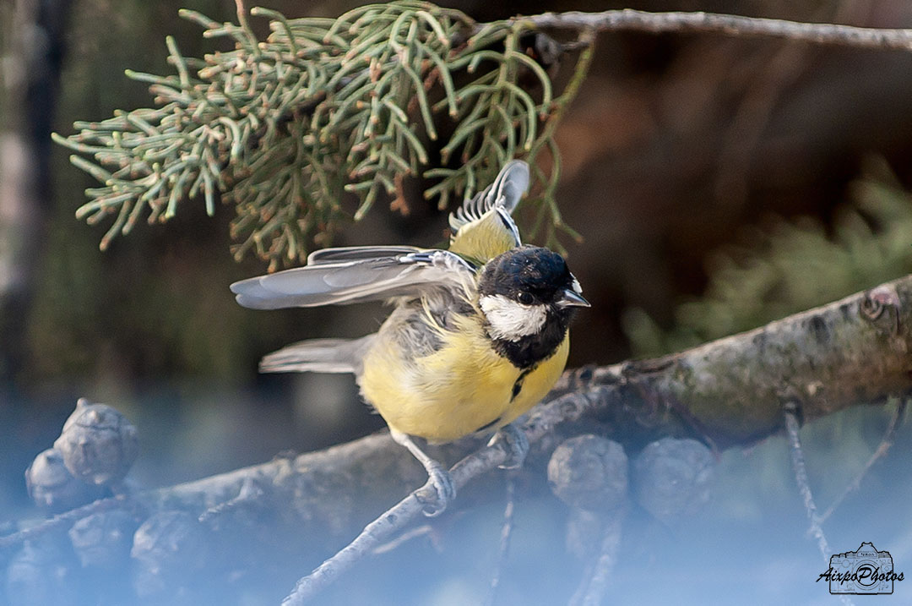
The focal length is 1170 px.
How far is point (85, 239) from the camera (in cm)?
41.5
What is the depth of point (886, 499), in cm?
29.8
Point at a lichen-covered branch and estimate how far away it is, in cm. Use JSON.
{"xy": [625, 407], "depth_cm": 31.5}
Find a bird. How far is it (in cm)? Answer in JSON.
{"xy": [442, 327], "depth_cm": 31.7}
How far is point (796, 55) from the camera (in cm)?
43.8
